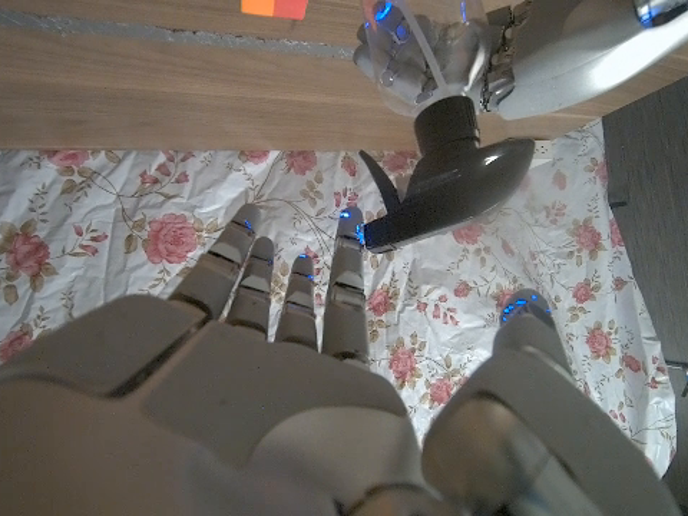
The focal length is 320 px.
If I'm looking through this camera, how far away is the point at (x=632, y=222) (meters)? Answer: roughly 1.610 m
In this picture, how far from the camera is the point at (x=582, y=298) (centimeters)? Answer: roughly 81.4 cm
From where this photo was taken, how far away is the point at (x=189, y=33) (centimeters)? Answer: roughly 31.9 cm
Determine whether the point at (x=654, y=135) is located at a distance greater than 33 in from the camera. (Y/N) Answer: Y
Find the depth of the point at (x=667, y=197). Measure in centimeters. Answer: roughly 150.1 cm
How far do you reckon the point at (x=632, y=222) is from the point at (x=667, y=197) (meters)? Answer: roughly 0.157 m
